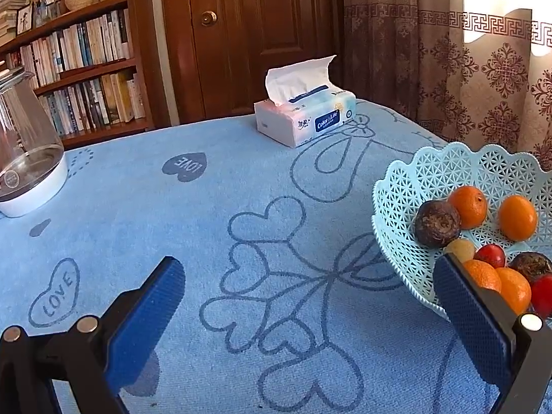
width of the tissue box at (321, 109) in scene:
62 mm
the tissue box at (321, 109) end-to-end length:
150 mm
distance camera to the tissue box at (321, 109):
425 mm
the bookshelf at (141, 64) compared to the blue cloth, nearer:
the blue cloth
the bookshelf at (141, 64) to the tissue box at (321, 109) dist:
952 mm
